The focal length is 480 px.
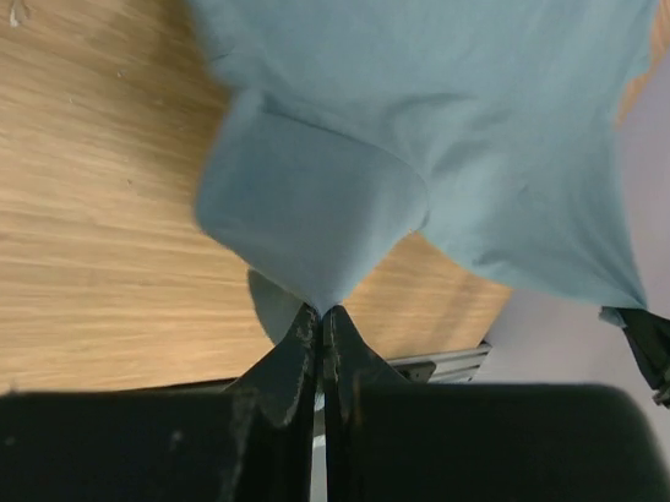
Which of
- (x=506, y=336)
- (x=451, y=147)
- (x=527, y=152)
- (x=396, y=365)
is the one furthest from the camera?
(x=506, y=336)

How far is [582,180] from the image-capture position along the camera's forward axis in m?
0.487

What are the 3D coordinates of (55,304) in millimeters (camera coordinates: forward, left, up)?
(275, 161, -31)

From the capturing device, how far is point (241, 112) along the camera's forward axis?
0.270 m

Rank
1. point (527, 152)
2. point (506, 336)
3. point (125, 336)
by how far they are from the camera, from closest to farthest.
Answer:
1. point (125, 336)
2. point (527, 152)
3. point (506, 336)

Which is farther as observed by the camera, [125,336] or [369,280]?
[369,280]

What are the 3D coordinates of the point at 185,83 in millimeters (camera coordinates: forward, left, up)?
(258, 81, 90)

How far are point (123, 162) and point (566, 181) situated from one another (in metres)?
0.407

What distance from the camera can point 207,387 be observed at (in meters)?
0.404

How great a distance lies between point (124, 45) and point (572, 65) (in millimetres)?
390

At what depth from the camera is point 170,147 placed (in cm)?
27.2

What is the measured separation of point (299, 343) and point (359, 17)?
0.247 m

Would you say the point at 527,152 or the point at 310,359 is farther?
the point at 527,152

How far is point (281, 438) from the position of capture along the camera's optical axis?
1.80 inches

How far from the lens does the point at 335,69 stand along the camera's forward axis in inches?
11.64

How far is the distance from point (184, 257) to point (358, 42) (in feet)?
0.583

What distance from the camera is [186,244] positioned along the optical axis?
314 millimetres

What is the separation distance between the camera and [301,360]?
96 millimetres

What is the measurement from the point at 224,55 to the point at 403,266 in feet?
1.034

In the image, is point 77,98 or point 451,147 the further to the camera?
point 451,147

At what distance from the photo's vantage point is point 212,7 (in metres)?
0.240

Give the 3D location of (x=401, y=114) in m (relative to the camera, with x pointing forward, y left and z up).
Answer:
(0.339, -0.047, 0.096)

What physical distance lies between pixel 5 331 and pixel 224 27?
0.204 meters
